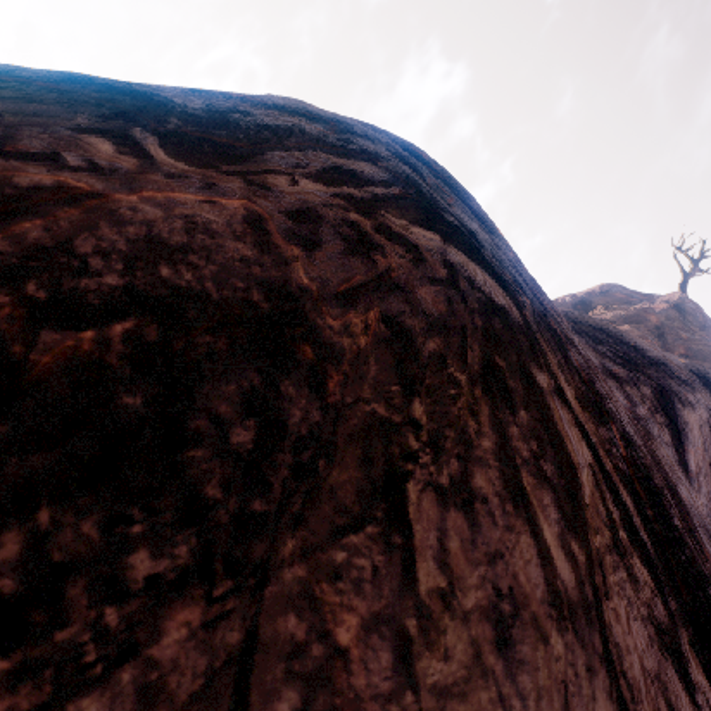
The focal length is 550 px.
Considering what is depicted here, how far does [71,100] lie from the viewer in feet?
3.33

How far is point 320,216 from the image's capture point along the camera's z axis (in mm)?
953

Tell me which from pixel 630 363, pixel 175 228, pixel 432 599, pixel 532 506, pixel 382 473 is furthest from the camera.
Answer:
pixel 630 363

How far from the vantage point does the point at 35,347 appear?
1.90 feet

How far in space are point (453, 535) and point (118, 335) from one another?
474 millimetres

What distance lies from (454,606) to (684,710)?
21.6 inches

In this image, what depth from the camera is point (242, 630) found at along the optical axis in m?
0.52

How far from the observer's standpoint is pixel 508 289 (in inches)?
51.2

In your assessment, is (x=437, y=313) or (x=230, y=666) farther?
(x=437, y=313)

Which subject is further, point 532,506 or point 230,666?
point 532,506

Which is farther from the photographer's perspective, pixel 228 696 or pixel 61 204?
pixel 61 204

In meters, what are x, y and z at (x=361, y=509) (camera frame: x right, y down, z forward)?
(0.01, 0.18, 0.65)

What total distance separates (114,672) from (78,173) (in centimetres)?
65

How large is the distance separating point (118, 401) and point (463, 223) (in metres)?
1.04

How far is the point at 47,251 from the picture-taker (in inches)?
26.0

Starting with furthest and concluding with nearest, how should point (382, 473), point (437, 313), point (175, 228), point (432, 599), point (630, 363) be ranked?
1. point (630, 363)
2. point (437, 313)
3. point (175, 228)
4. point (382, 473)
5. point (432, 599)

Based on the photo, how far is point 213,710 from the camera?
0.47 meters

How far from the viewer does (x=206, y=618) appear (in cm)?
50

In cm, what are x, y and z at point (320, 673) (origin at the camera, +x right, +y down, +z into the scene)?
(-3, 31, 53)

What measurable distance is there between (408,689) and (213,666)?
0.69ft

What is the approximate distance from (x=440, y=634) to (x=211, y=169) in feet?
2.55

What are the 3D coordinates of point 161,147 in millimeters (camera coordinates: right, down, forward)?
(-332, -357, 950)

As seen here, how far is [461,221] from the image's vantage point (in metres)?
1.40
